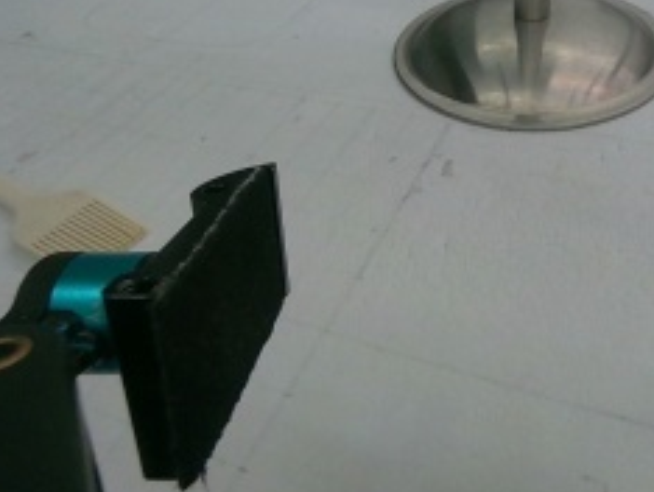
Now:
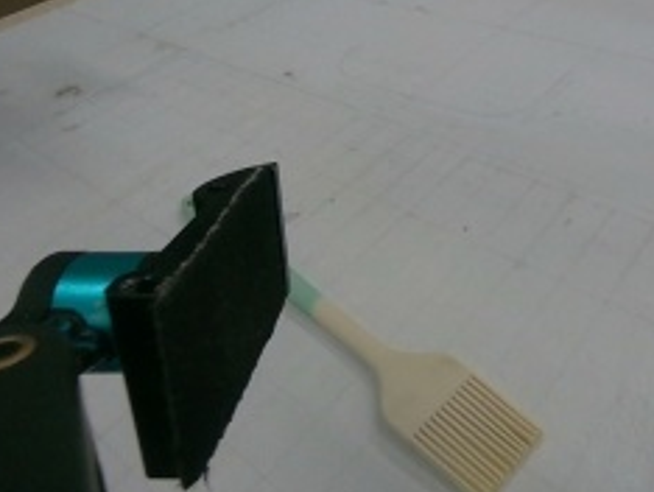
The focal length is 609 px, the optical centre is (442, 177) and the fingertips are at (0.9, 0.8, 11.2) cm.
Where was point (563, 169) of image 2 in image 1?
[297, 78]
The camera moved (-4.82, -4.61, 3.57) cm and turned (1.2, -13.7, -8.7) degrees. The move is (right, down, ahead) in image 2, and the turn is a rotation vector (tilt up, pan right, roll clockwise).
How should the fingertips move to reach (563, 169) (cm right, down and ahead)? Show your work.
Same point in image 1: (297, 78)
Lens distortion: small
Without the rotation = (297, 78) rotated by (-1.2, 13.7, 8.7) degrees = (460, 84)
Disparity in x = 460 - 563 = -103 px
Pixels from centre = 460 - 442 = 18 px
Depth = (focal length * move right - pixels from centre * move ahead) / disparity = (609 * (-4.82) - 18 * 3.57) / (-103) = (-2935.38 - 64.26) / (-103) = -2999.64 / (-103) = 29.1 cm
Right of the camera = (x - centre x) * depth / focal length = (563 - 442) * 29.1 / 609 = 5.8 cm
Down from the camera = (y - centre y) * depth / focal length = (169 - 177) * 29.1 / 609 = -0.4 cm
Offset = (right, down, depth) - fingertips = (5.8, -0.4, 29.1) - (0.9, 0.8, 11.2) = (4.9, -1.2, 17.9) cm
Between the fingers? no
